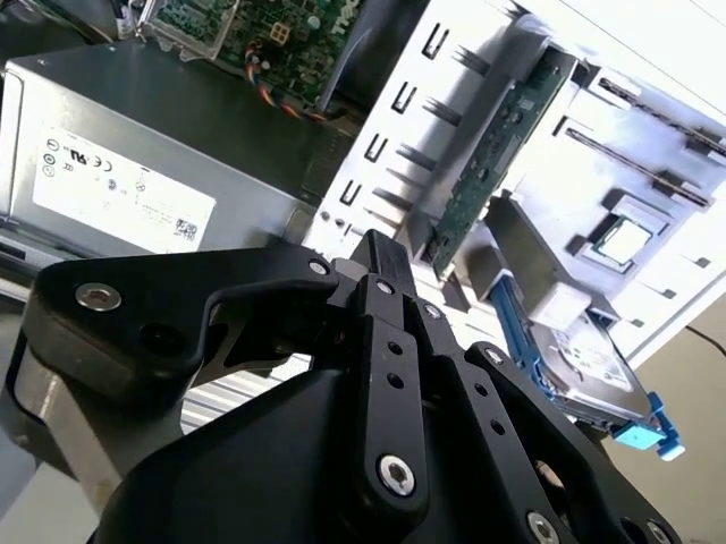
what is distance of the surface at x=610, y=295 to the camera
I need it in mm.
It's roughly 417 mm from the lens.
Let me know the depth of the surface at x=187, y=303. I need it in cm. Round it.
Close to 8 cm.
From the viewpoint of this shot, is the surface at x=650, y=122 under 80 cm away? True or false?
true
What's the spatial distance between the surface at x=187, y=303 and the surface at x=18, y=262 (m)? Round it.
It comes to 0.20 m.
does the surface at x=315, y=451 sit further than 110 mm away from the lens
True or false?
false
